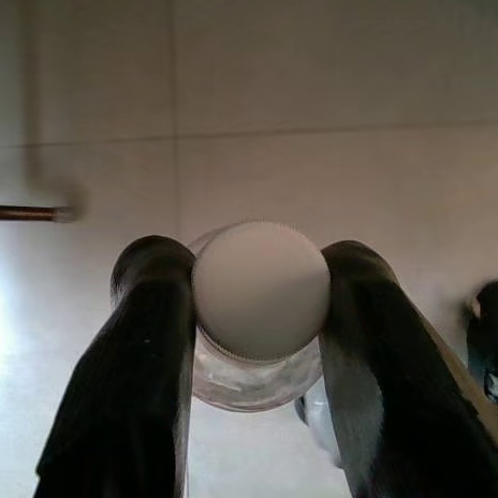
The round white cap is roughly 2.6 cm across.
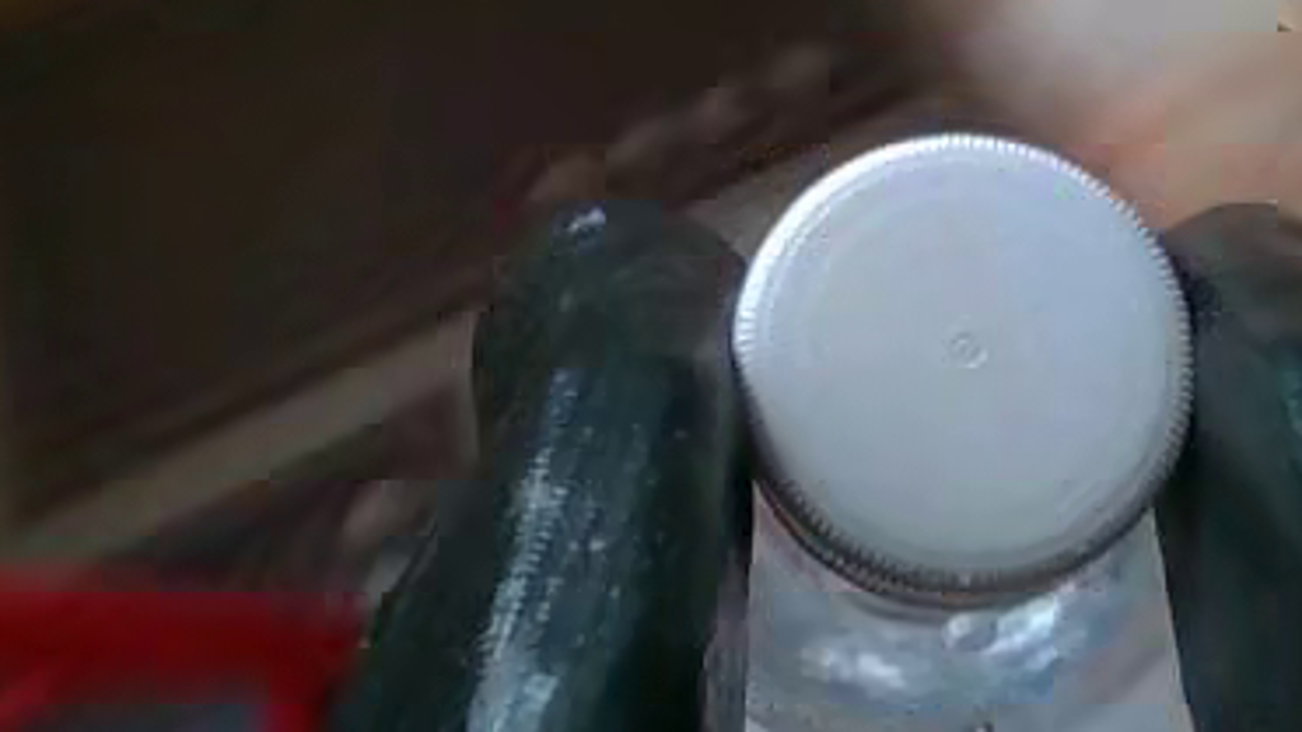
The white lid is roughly 2.6 cm across.
